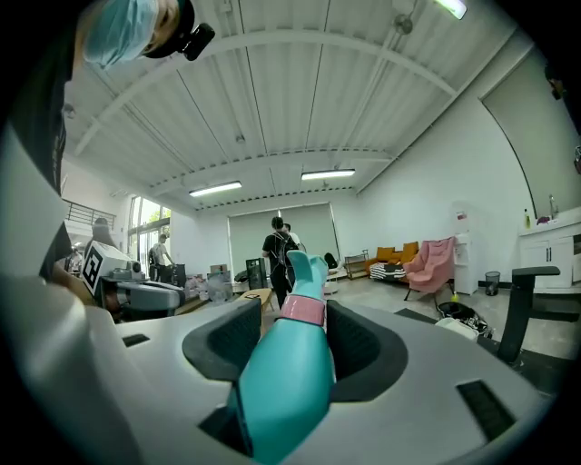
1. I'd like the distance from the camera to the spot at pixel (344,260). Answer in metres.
approximately 4.340 m
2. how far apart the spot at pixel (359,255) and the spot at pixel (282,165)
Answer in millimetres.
approximately 3502 mm
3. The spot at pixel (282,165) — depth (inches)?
approximately 100.8 in
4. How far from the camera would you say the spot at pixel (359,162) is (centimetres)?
approximately 301.1 cm
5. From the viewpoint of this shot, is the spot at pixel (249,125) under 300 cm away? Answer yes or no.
yes
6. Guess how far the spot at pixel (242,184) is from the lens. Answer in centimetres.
approximately 336.9 cm
